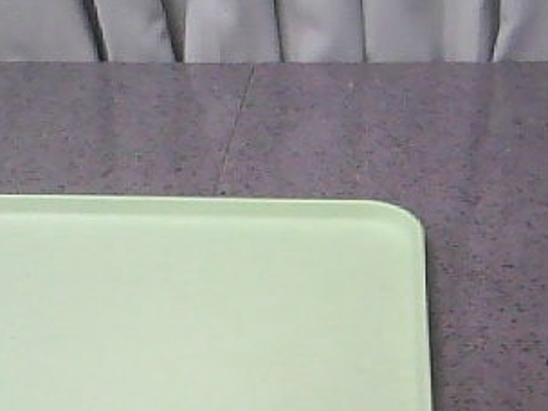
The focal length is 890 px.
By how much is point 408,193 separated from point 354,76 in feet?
0.60

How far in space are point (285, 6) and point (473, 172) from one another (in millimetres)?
236

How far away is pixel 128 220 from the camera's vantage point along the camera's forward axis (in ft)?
1.73

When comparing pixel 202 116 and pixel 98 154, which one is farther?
pixel 202 116

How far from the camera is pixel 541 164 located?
572 millimetres

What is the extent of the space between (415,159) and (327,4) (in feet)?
0.60

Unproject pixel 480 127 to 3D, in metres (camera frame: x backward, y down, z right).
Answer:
(-0.620, -0.055, 0.144)

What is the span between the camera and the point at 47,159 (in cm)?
60.7

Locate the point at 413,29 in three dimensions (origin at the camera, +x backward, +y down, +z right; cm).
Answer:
(-71.5, -14.0, 11.2)

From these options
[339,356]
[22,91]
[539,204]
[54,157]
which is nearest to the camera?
[339,356]

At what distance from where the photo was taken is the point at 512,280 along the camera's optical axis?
1.538 ft

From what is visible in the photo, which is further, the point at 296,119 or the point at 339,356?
the point at 296,119

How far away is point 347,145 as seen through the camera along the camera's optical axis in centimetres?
60.8

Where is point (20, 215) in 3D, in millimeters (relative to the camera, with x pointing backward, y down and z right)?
(-536, 6, -150)

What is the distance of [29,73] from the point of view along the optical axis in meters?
0.74

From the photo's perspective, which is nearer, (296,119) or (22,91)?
(296,119)

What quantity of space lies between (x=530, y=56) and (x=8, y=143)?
40.5 cm

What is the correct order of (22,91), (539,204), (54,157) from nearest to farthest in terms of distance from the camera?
(539,204)
(54,157)
(22,91)

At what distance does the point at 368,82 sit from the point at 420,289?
27.8 cm

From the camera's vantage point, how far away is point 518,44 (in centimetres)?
70.8

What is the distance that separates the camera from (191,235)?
20.12 inches

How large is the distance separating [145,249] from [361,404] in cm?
16.7

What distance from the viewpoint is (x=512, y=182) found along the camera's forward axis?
1.816 ft
